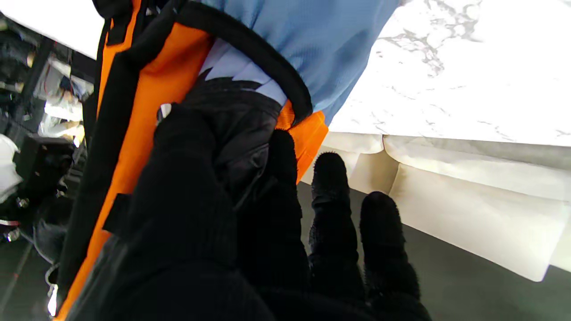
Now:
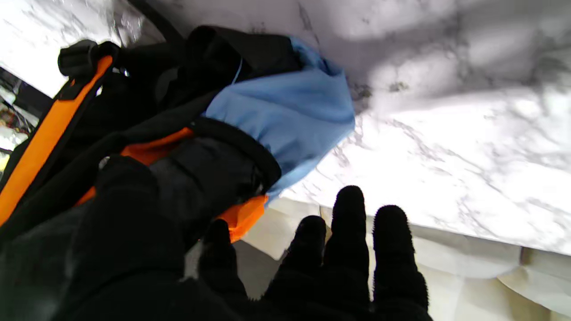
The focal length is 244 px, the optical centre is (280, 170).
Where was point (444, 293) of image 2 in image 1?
[544, 221]
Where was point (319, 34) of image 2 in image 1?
out of view
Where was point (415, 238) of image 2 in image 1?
[508, 162]
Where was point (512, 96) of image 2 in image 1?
out of view
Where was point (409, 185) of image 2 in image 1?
[534, 89]
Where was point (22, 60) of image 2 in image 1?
[65, 23]
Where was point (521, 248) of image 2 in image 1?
out of view
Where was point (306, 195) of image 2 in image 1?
[373, 124]
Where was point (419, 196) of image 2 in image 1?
[545, 103]
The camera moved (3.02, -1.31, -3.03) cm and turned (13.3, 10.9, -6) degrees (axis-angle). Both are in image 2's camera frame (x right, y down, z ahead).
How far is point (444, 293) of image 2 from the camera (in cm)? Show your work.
In image 1: (544, 221)
Lens distortion: too large to triangulate
Depth by eye ~ 48.8 cm
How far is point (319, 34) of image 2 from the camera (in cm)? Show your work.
In image 1: out of view, so can't triangulate
Depth by eye ~ 16.5 cm
